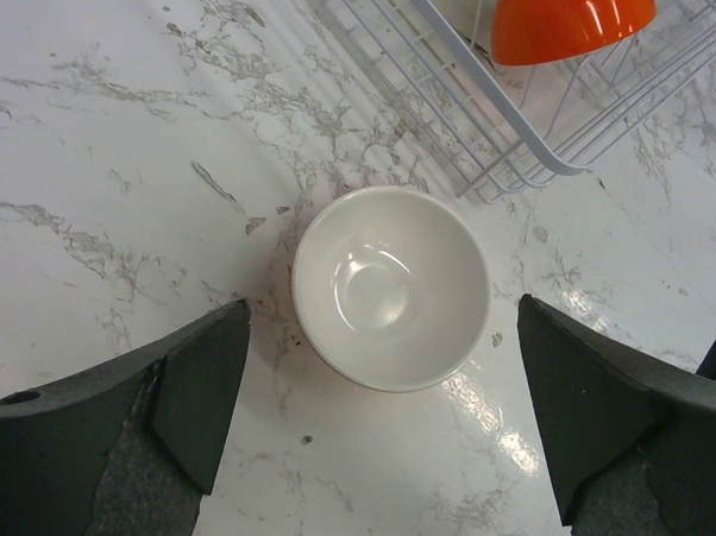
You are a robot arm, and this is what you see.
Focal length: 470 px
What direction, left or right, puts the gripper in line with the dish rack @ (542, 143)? Right.
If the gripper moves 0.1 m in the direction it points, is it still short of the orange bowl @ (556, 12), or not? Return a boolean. True
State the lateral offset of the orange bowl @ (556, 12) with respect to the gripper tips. Right 0.109 m.
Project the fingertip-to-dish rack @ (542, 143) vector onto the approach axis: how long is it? 0.112 m.
